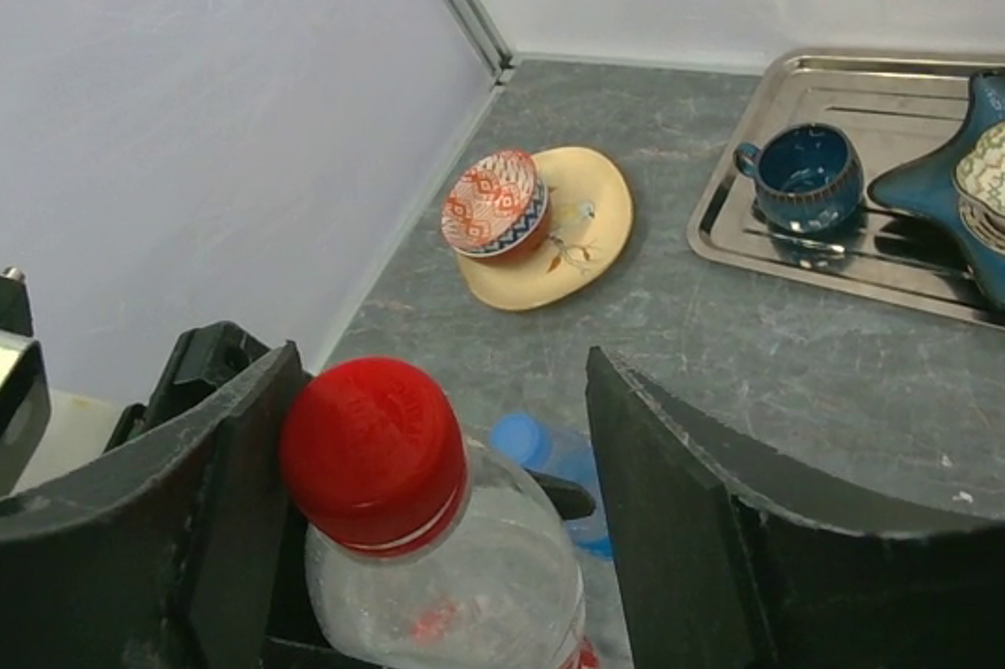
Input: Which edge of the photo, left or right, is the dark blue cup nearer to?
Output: Right.
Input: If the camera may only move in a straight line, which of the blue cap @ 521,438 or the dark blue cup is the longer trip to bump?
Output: The dark blue cup.
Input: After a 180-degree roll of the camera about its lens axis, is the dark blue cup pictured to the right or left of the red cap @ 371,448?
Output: Left.
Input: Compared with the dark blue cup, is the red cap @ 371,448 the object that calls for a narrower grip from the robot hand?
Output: Yes.
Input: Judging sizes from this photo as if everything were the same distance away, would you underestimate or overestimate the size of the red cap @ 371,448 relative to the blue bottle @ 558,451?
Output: Overestimate.
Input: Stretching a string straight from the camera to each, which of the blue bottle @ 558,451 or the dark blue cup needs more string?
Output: The dark blue cup.
